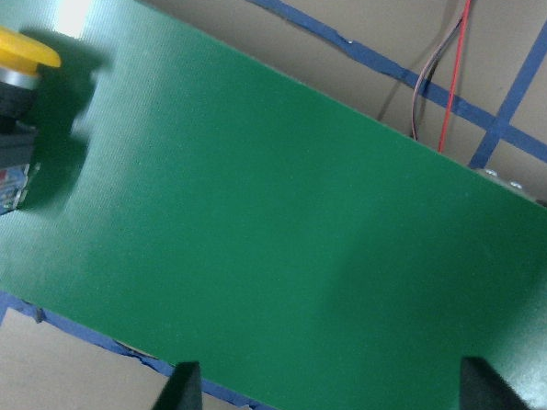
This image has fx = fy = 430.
The gripper must shift which way to line up with the yellow-capped button at (23, 52), left or right? Answer: In this image, the yellow-capped button at (23, 52) sits on the gripper's left.
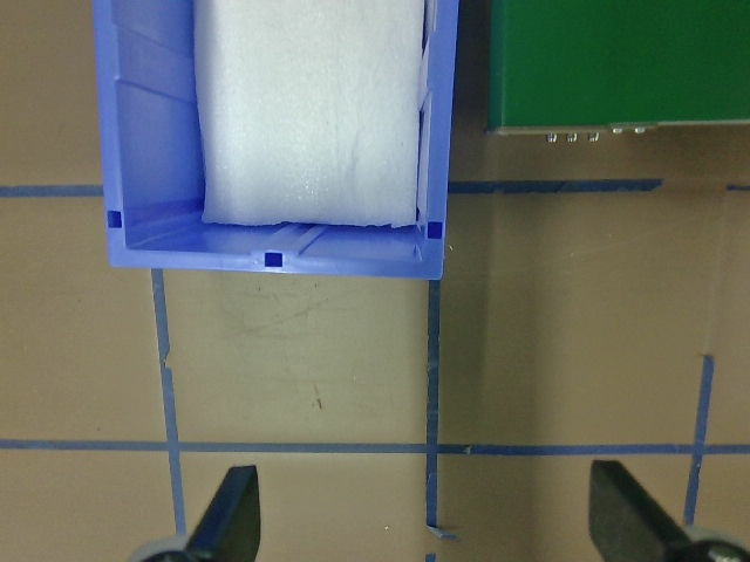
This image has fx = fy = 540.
The gripper must shift which way to line up with the white foam at (308, 82), left or right? Answer: In this image, the white foam at (308, 82) sits on the gripper's left.
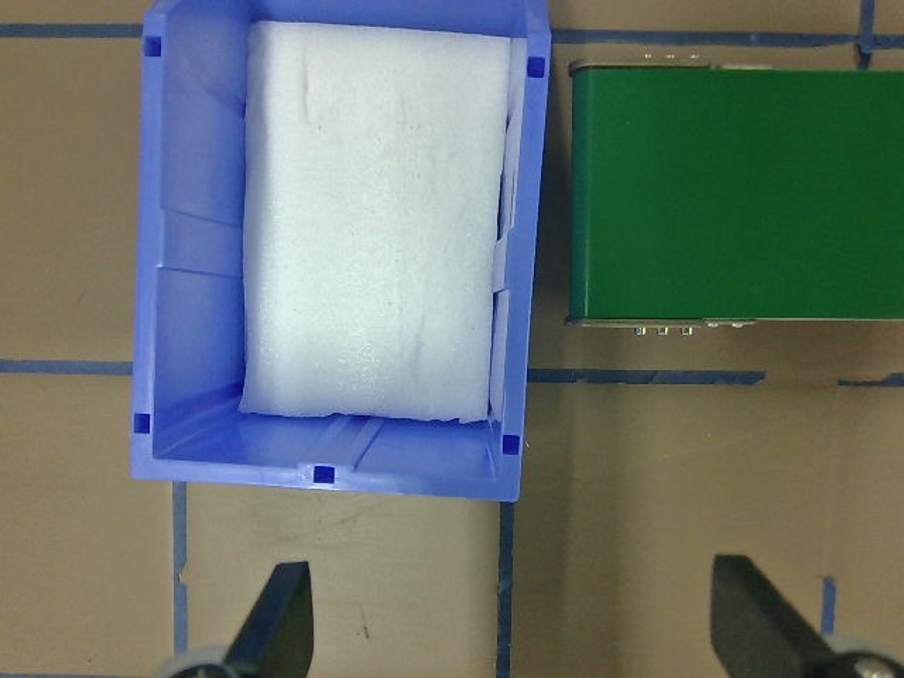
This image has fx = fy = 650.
The gripper must shift which way to line up with the blue bin at (192, 437), left or right? Answer: In this image, the blue bin at (192, 437) sits on the gripper's left.
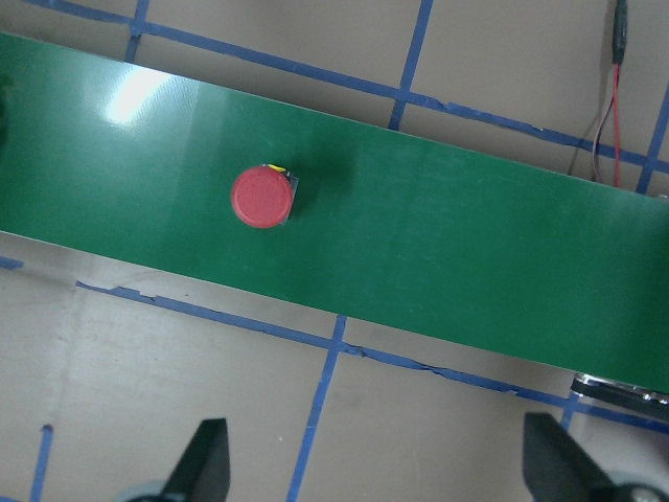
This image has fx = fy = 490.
The gripper must shift which way to line up with the red button at (261, 196), left or right? Answer: In this image, the red button at (261, 196) sits on the gripper's left.
